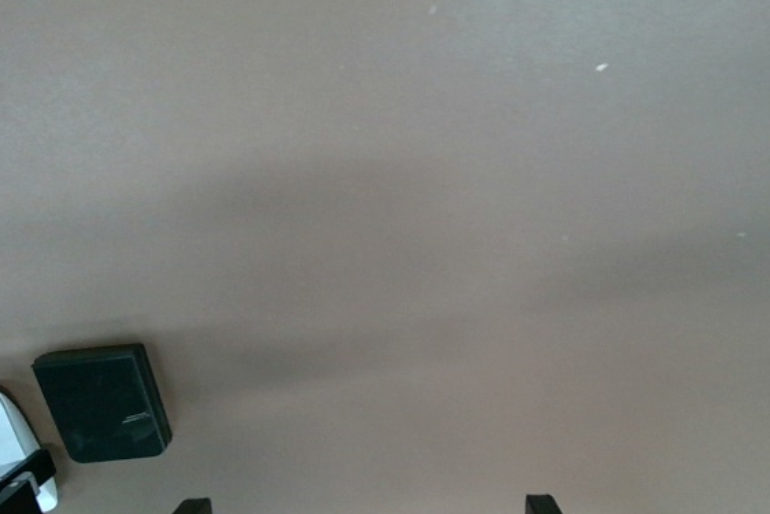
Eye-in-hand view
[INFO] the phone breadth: 76 millimeters
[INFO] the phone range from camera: 360 millimeters
